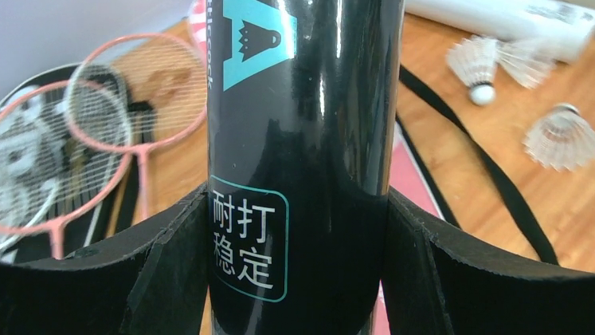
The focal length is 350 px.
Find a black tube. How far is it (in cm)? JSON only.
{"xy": [307, 7], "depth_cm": 8.5}
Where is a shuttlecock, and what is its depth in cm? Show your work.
Pixel: (562, 139)
Endpoints: (542, 118), (581, 165)
Size in pixels = sqrt((581 - 542)**2 + (165 - 118)**2) = 61 px
Physical size ~ 6.1 cm
Depth = focal length * physical size / size in pixels = 350 * 6.1 / 61 = 35.0 cm
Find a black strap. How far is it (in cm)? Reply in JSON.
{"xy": [515, 202], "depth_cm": 35.2}
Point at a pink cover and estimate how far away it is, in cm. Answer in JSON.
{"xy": [407, 181], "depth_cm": 37.2}
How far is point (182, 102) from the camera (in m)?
0.498
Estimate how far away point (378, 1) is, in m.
0.090
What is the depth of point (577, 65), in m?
0.443
